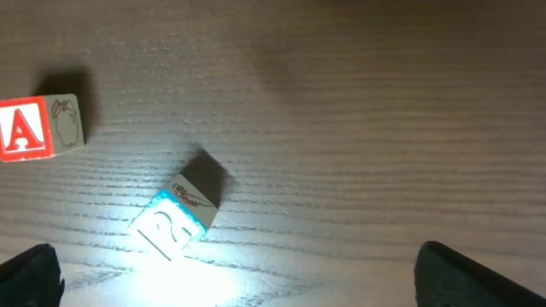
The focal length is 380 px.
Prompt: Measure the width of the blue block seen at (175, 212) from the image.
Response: Something like 3.7cm.

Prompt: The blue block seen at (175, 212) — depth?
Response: It's about 17.5cm away.

